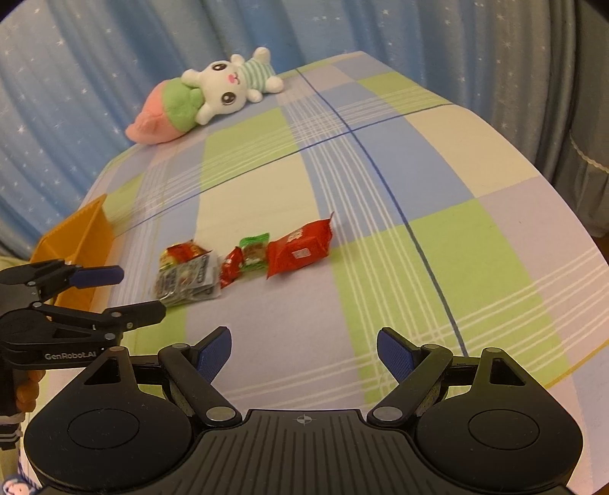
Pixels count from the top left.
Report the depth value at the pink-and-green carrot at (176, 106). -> 0.459 m.
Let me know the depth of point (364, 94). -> 0.399 m.
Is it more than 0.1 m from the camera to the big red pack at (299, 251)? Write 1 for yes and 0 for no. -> 1
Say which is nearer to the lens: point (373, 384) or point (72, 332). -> Point (72, 332).
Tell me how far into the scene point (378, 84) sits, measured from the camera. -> 0.411 m.
